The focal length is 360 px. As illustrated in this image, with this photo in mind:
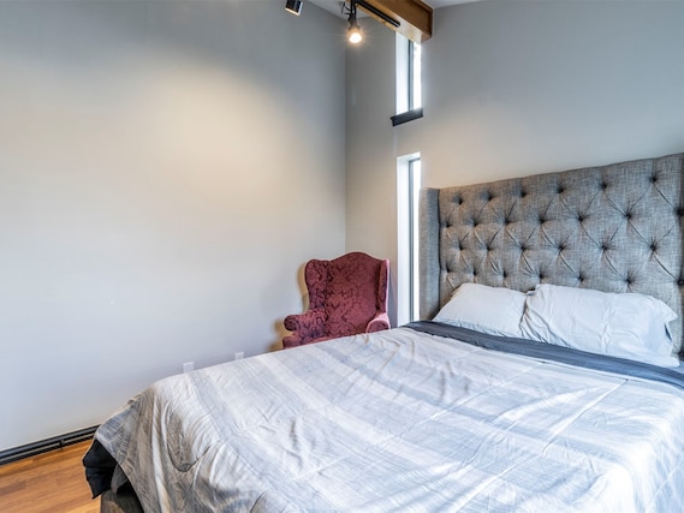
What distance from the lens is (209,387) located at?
1180 millimetres

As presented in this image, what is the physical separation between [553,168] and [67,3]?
2.83 metres

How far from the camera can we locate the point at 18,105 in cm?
178

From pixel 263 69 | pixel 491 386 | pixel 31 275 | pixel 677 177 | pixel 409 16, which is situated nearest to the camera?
pixel 491 386

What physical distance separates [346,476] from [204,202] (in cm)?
214

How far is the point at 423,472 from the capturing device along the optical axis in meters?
0.75

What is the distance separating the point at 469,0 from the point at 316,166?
5.03ft

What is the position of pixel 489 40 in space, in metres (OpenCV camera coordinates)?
(0.89, -1.30, 2.19)

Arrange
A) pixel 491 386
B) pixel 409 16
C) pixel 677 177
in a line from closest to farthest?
pixel 491 386, pixel 677 177, pixel 409 16

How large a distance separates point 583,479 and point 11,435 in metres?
2.53

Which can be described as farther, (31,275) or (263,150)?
(263,150)

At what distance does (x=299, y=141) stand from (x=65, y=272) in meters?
1.90

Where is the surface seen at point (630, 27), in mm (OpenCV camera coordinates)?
(1326, -1059, 1712)

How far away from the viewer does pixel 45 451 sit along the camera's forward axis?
1.89 m

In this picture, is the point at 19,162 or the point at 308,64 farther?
the point at 308,64

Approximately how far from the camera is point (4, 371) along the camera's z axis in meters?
1.78

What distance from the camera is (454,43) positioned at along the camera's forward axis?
236 centimetres

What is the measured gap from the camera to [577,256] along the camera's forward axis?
1823mm

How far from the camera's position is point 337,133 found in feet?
10.5

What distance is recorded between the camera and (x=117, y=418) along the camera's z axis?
1223 millimetres

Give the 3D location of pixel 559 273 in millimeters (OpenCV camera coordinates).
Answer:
(1106, 86, 1877)

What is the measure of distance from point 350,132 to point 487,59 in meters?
1.26

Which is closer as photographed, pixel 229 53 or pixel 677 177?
pixel 677 177
